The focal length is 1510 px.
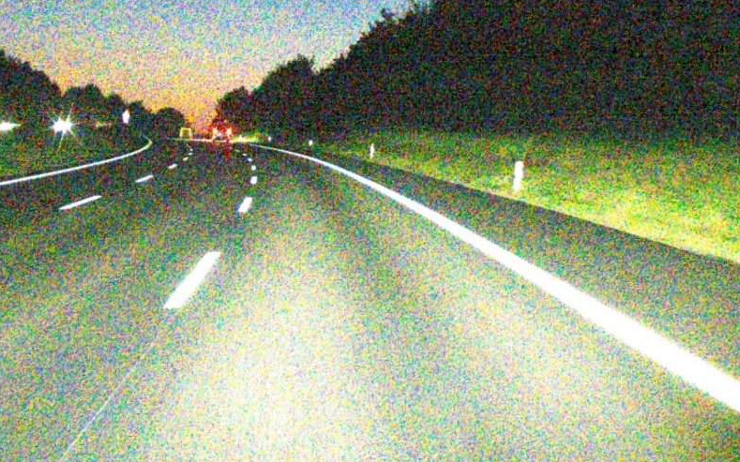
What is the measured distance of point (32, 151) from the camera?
203 ft

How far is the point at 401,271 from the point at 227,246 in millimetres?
4225

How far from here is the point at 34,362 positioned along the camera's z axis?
1048 cm

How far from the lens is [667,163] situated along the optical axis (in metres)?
34.9

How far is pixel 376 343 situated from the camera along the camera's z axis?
38.3ft

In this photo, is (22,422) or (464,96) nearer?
(22,422)

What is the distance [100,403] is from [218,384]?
3.20 ft

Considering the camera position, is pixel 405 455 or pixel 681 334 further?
pixel 681 334

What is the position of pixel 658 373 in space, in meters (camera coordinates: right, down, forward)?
(1.95, 0.92, 10.33)

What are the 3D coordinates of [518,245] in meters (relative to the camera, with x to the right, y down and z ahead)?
(2.17, 0.20, 22.33)

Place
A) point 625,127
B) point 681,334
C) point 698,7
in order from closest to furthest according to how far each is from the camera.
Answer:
1. point 681,334
2. point 698,7
3. point 625,127

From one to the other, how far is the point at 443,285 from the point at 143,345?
5373mm

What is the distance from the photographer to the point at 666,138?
125 ft

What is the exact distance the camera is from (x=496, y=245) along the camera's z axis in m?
22.2

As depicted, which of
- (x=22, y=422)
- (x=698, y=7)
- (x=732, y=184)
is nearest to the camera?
(x=22, y=422)

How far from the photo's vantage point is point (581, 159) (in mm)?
42857

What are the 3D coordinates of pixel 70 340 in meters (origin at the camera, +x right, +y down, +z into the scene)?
(-2.27, 0.79, 11.57)

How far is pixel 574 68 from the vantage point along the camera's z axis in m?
53.5

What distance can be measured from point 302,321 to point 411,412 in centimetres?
422

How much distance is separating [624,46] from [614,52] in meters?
1.92

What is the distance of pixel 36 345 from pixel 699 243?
1394cm

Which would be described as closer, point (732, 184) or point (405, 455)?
point (405, 455)

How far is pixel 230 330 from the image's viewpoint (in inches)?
487
